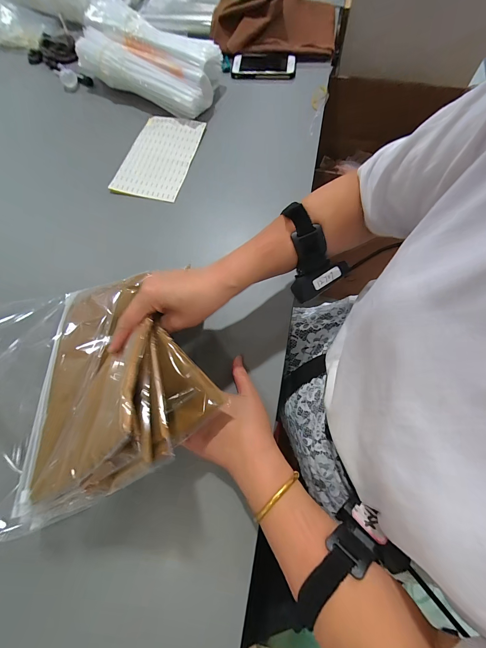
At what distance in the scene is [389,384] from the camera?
22.7 cm

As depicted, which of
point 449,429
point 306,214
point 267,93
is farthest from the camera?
point 267,93

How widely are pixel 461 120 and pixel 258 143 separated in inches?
23.68

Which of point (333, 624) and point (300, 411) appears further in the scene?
point (300, 411)

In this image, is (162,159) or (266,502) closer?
(266,502)

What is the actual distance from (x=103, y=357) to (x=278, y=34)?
2.403 feet

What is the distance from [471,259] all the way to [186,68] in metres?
0.608

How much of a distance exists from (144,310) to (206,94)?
48.4 centimetres

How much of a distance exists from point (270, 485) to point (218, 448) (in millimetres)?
70

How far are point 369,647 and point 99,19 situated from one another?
96.5cm

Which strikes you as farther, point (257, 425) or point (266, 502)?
point (257, 425)

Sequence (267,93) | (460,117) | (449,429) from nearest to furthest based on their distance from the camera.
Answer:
(449,429) < (460,117) < (267,93)

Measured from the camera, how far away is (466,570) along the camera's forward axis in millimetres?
155

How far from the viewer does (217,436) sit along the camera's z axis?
13.29 inches

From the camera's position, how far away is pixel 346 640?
21.4 cm

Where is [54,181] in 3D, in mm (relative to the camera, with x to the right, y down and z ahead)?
(-435, -332, 667)

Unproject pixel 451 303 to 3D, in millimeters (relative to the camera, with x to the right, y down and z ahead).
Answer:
(133, -13, 179)

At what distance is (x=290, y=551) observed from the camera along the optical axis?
262mm

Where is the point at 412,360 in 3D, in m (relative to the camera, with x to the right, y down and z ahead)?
(0.123, 0.027, 0.204)

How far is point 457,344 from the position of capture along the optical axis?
0.177 metres

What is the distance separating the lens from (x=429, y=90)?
0.751m

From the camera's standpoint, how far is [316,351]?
40.4cm

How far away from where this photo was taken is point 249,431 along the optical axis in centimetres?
33.4
